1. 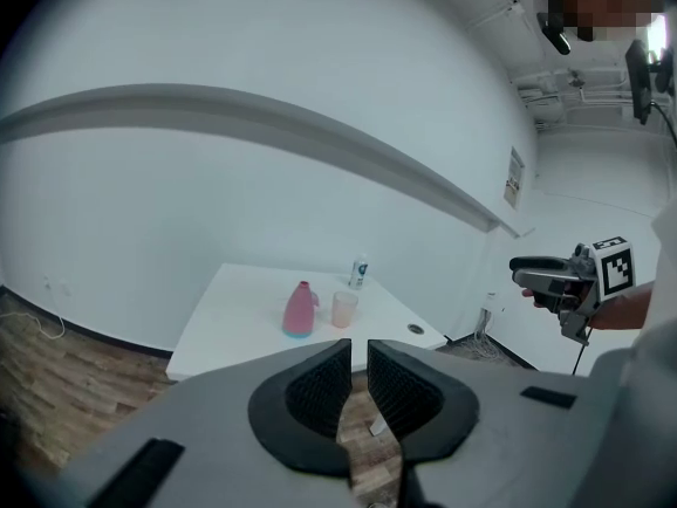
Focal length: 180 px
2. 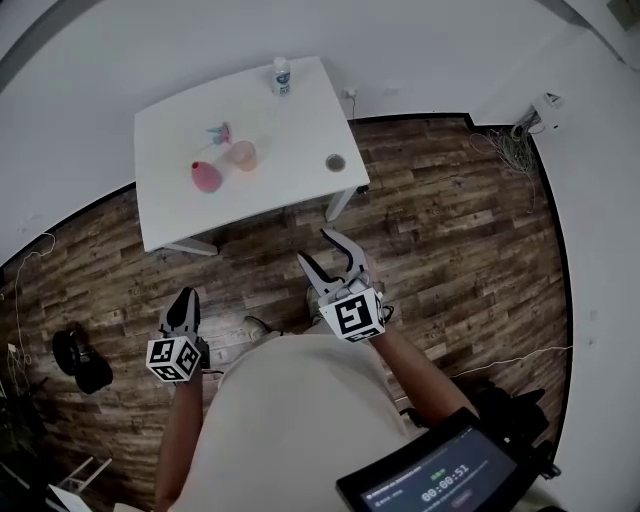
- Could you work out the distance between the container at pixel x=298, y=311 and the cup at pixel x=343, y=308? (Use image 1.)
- about 13.5 cm
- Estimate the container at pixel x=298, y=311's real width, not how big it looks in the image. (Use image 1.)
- about 7.7 cm
